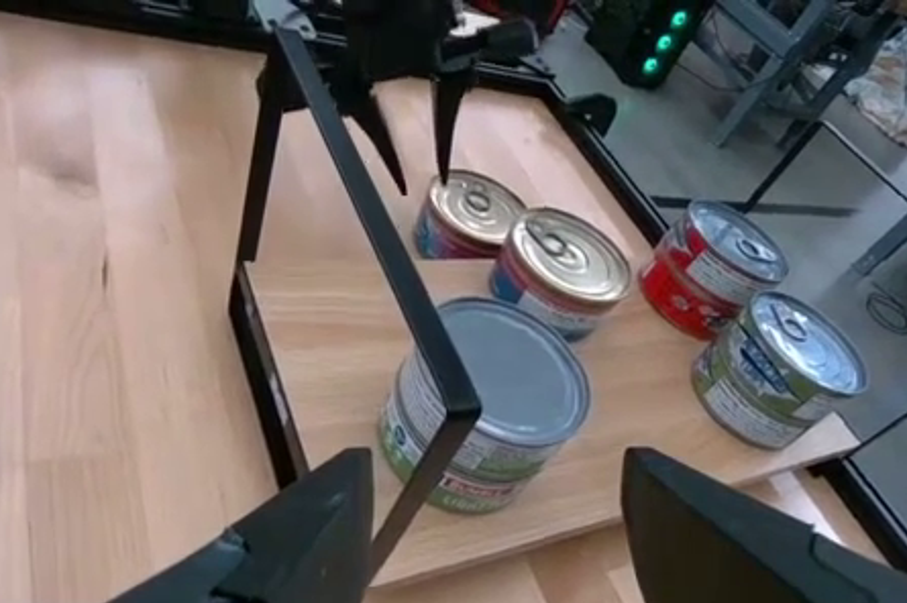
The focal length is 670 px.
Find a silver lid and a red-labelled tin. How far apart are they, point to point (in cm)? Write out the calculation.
Silver lid: at (810, 345), depth ~ 41.6 cm
Red-labelled tin: at (724, 257), depth ~ 44.8 cm
Difference in the image plane ~ 7.3 cm
Depth difference = 44.8 - 41.6 = 3.2 cm
Straight-line distance = sqrt(difference in the image plane**2 + depth difference**2) = sqrt(7.3**2 + 3.2**2) = 8.0 cm
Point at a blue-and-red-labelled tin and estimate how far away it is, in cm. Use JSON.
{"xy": [471, 210], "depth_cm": 49.2}
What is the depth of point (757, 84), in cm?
317.6
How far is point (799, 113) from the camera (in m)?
3.525
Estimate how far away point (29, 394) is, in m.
0.324
